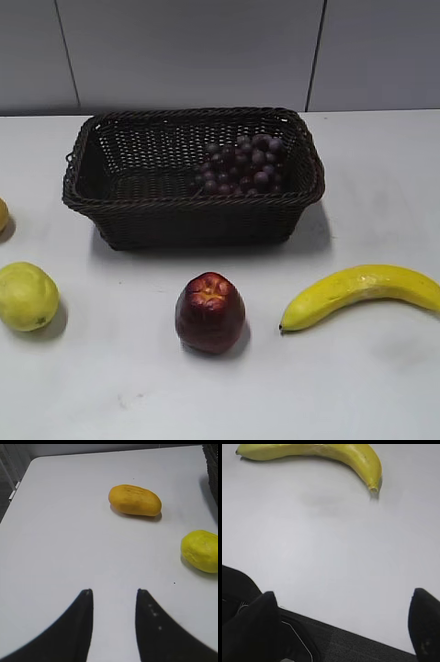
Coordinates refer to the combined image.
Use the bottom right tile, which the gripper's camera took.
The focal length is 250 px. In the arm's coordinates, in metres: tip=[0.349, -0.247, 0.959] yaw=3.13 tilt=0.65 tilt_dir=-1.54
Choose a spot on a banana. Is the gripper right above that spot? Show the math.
Banana: at (322, 453)
Going straight down, the gripper lands at: (348, 614)
Error right in the image ≈ -0.032 m
Error up in the image ≈ 0.210 m
Image right, in the arm's axes = (cos(yaw), sin(yaw)) = (cos(3.13), sin(3.13)) = (-1.000, 0.012)
Image up, in the arm's axes = (-sin(yaw), cos(yaw)) = (-0.012, -1.000)
Move = error right * image right + error up * image up = -0.032 * (-1.000, 0.012) + 0.210 * (-0.012, -1.000) = (0.029, -0.210) m
Target = tip + move = (0.349, -0.247) + (0.029, -0.210) = (0.378, -0.457) m
Distance to move = sqrt(0.029^2 + (-0.210)^2) = 0.212 m
Lined up (within 0.02 m)? 0.212 >= 0.02, so no
